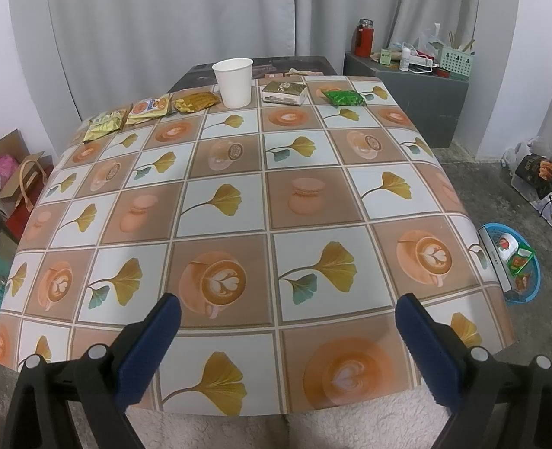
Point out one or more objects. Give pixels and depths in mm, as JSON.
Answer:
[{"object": "white fleece cover", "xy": [242, 444], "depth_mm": 143}, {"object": "green packet", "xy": [344, 98], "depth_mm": 433}, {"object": "small box", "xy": [285, 91], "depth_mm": 438}, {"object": "patterned table", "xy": [268, 210], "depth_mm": 279}, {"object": "white paper cup", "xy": [233, 83], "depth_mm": 415}]

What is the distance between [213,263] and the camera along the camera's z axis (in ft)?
0.784

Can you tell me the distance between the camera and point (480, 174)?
103.3cm

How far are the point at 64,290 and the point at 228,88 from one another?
40.3cm

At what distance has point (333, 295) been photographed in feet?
0.693

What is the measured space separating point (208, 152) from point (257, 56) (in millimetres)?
924

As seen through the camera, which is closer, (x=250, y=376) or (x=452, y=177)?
(x=250, y=376)

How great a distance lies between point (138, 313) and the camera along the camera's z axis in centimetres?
20.5

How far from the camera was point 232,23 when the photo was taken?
35.29 inches

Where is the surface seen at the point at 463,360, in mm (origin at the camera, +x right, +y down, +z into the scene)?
(55, 40, 57)

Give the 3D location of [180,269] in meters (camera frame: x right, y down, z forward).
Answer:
(-0.090, 0.042, 0.236)

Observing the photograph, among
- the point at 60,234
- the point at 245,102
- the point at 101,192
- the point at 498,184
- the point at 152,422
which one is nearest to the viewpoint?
the point at 152,422

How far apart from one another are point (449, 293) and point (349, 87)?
0.456 metres

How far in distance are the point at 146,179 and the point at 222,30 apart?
38.21 inches

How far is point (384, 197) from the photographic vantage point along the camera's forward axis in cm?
28.4

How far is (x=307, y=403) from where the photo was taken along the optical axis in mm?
158

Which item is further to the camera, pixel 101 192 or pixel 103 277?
pixel 101 192

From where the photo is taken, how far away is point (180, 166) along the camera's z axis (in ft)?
1.130
